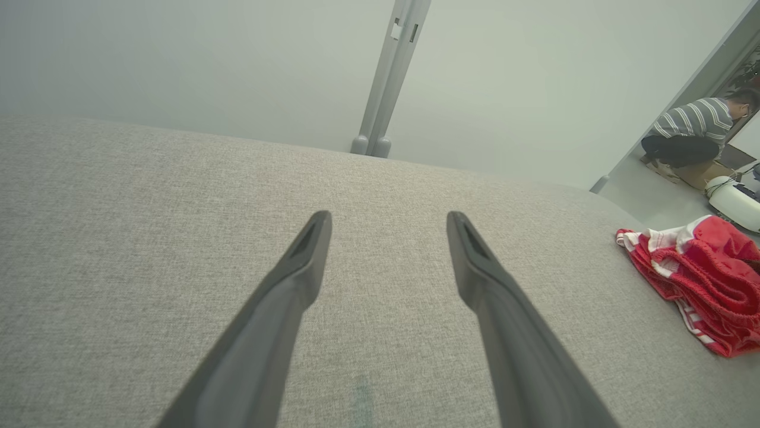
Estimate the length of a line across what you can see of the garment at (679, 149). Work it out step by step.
Physical span ≈ 25.6 cm
Edge pixels: (679, 167), (680, 136)
Span in the image = sqrt((680 - 679)^2 + (167 - 136)^2) = 31 px
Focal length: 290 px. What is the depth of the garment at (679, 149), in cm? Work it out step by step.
Distance from the camera = focal length * physical span / span in the image = 290 * 25.6 / 31 = 239.5 cm
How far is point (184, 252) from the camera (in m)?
0.18
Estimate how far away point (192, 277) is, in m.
0.17
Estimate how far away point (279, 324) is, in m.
0.07
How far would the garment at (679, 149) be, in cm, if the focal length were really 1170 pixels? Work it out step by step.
Distance from the camera = focal length * physical span / span in the image = 1170 * 25.6 / 31 = 966.2 cm
